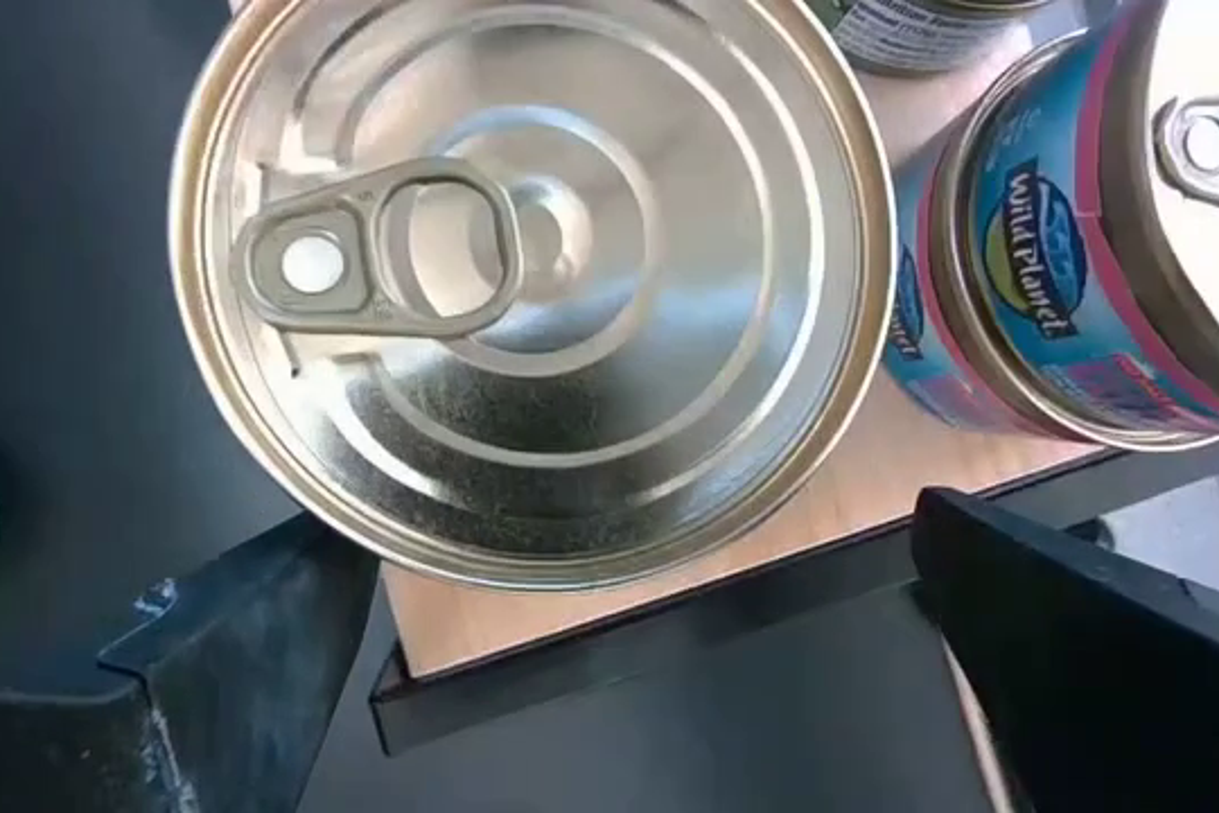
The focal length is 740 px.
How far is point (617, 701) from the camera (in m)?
0.313
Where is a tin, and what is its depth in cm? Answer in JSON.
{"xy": [536, 204], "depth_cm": 9.2}
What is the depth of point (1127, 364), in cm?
11.7
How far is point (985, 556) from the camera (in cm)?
9.0
